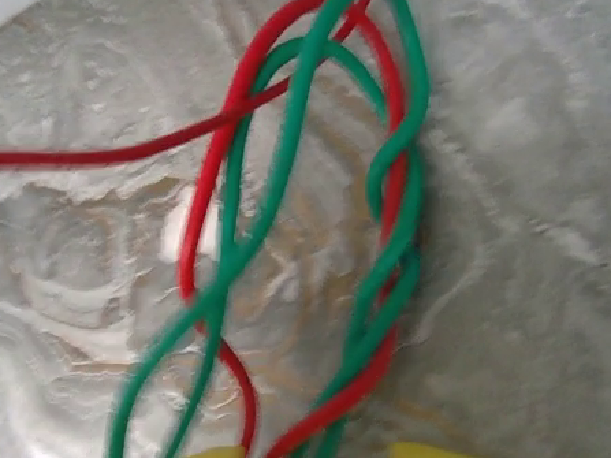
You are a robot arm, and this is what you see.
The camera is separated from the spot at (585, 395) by 78 mm.
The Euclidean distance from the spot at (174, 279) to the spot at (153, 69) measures 51 mm.
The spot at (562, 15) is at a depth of 85 mm.
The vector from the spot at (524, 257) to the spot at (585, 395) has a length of 23 mm.
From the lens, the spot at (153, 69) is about 132 mm away.
